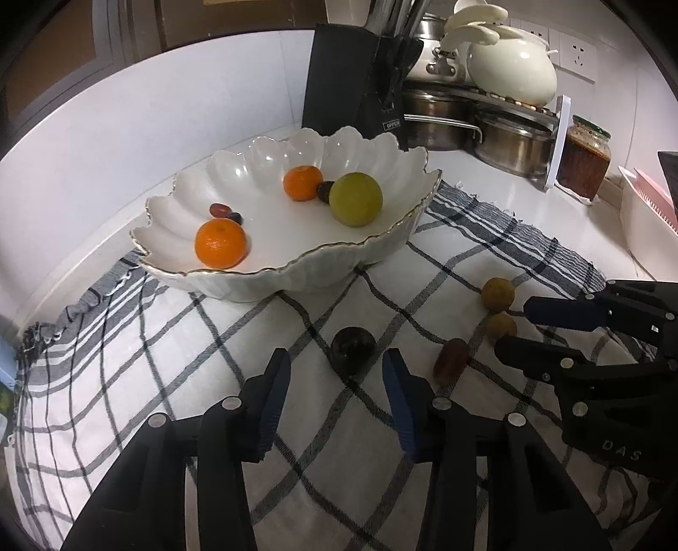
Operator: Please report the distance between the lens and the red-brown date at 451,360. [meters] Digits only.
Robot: 0.136
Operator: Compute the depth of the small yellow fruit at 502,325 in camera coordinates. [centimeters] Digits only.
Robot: 14.1
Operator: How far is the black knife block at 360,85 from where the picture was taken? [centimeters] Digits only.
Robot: 24.2
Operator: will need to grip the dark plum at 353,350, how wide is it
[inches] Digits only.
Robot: 1.2
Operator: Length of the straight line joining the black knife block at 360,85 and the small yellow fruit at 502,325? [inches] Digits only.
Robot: 11.6
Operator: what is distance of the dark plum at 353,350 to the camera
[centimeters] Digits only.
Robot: 14.2
